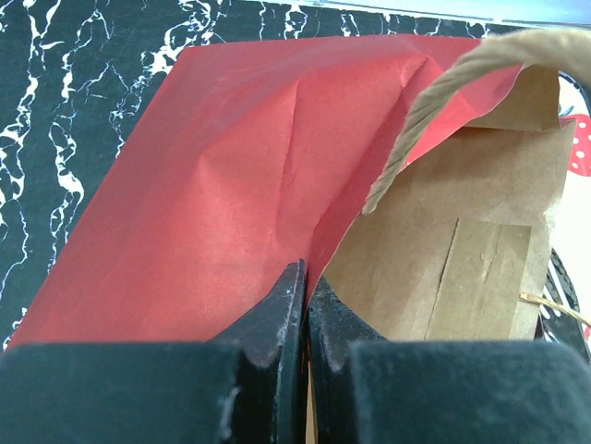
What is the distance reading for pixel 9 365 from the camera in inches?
1.39

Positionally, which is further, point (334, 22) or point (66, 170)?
point (334, 22)

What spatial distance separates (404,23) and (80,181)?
380 mm

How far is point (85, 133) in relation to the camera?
1.286 ft

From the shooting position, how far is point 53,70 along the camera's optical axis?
41.1 cm

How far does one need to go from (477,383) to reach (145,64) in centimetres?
45.6

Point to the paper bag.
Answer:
(222, 185)

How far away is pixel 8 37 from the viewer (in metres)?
0.420

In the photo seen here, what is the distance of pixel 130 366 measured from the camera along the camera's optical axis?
0.035 metres

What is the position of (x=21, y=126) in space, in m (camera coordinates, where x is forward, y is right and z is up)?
(0.392, -0.264, 0.092)

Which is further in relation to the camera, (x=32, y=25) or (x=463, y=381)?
(x=32, y=25)

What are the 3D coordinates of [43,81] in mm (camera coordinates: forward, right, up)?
(407, -252, 140)

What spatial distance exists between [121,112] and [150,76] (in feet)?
0.160

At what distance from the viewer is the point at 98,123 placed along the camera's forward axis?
396 millimetres

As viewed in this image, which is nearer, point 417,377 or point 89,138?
point 417,377

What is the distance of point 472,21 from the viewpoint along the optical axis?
0.455m

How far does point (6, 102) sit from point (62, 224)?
0.472ft

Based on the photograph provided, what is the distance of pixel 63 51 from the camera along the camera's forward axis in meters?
0.418
